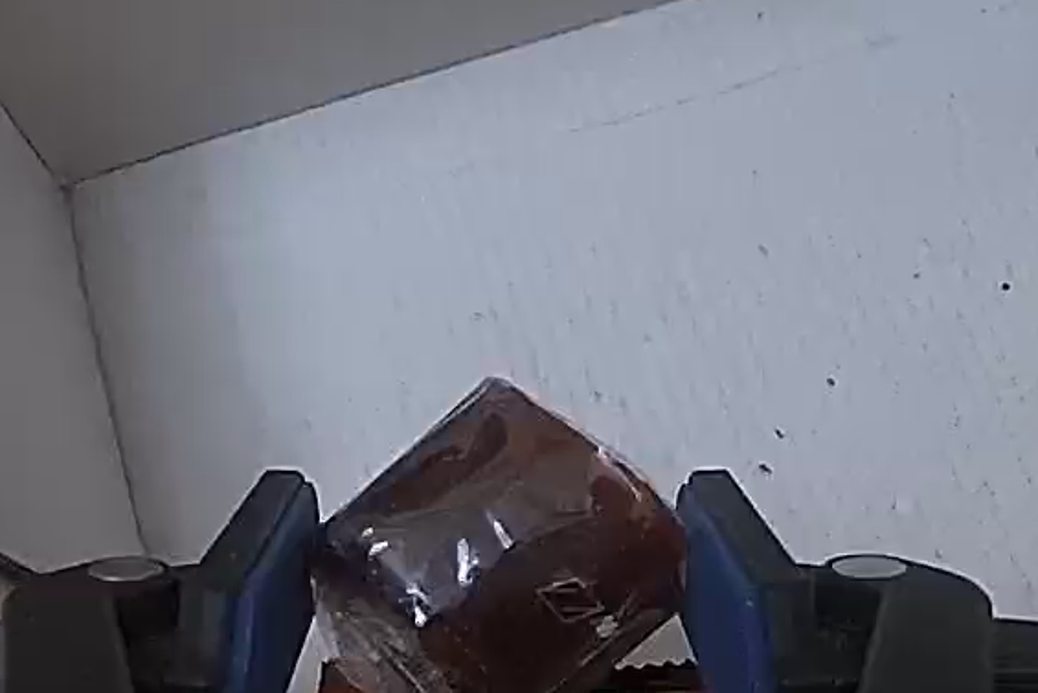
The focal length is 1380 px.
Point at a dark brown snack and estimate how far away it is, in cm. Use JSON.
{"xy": [504, 563], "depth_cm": 13.9}
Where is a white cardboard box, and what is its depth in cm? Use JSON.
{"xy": [779, 0], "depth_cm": 27.3}
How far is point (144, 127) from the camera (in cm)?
25.6
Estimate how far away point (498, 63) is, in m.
0.271
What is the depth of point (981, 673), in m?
0.086
